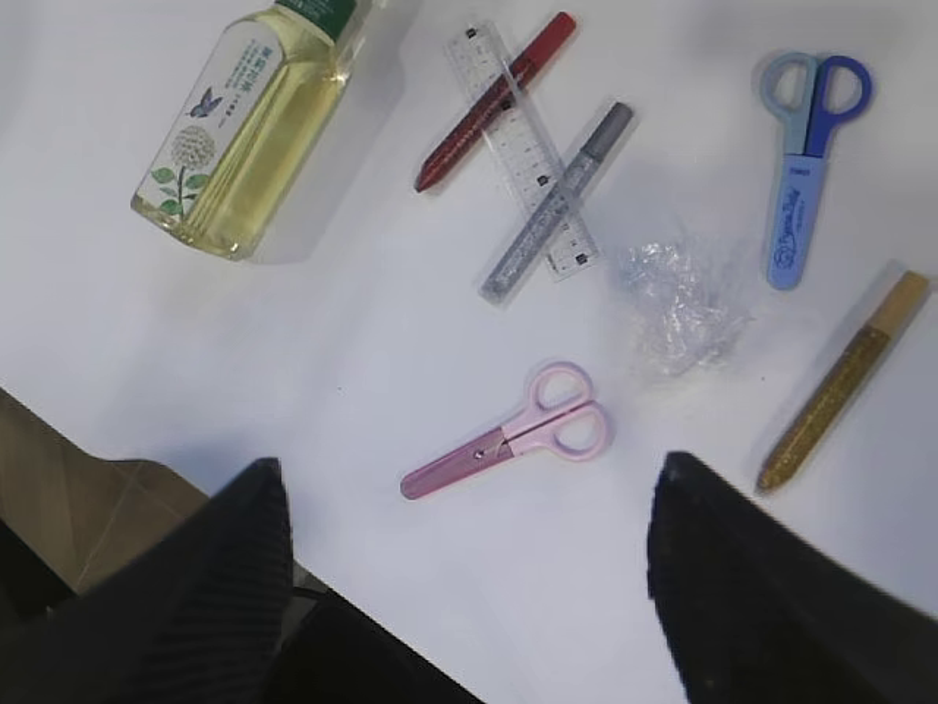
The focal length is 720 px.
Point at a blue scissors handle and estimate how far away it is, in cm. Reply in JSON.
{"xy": [825, 121], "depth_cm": 37.3}
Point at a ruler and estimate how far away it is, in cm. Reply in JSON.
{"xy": [522, 145], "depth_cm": 40.9}
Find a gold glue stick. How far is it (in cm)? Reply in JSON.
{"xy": [900, 307], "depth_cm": 35.0}
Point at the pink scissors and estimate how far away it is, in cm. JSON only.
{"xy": [535, 429], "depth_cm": 39.5}
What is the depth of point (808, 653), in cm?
6.9
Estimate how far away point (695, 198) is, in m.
0.391
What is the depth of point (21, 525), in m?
1.430
